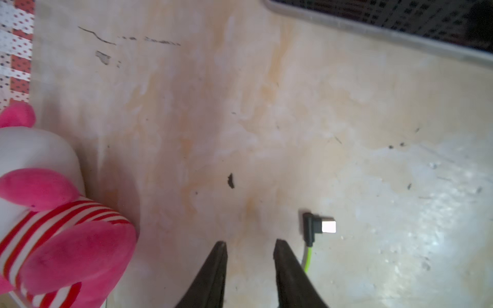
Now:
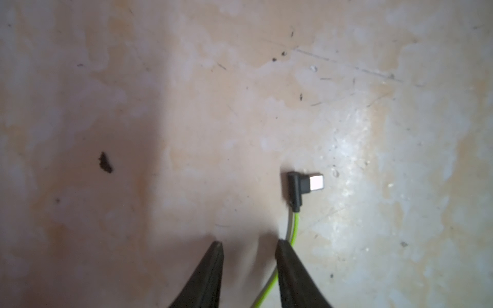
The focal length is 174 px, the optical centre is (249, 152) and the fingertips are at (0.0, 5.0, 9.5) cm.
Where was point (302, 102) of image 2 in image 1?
[409, 191]
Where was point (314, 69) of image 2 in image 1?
[432, 166]
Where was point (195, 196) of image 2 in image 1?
[285, 228]
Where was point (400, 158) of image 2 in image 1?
out of view
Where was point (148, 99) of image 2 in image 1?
[272, 149]
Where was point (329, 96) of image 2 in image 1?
[443, 195]
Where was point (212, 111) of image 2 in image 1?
[319, 172]
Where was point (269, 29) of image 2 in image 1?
[394, 120]
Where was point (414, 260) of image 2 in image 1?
out of view
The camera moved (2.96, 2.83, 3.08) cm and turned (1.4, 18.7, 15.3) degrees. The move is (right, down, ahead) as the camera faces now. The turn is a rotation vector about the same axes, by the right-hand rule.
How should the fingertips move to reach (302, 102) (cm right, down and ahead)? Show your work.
In image 1: (409, 191)
Lens distortion: small, but non-square pixels can throw off triangulation
Depth ~ 9.2 cm
Right of the camera ~ 2.8 cm
Down from the camera ~ -2.5 cm
Offset = (right, down, depth) - fingertips = (2.8, -2.5, 9.2) - (0.0, 5.0, 9.5) = (2.8, -7.5, -0.3) cm
Between the fingers? no
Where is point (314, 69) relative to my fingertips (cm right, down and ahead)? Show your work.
In image 1: (432, 166)
Lens distortion: small, but non-square pixels can throw off triangulation
Depth ~ 9.1 cm
Right of the camera ~ 3.4 cm
Down from the camera ~ -4.0 cm
Offset = (right, down, depth) - fingertips = (3.4, -4.0, 9.1) - (0.0, 5.0, 9.5) = (3.4, -9.0, -0.4) cm
Between the fingers? no
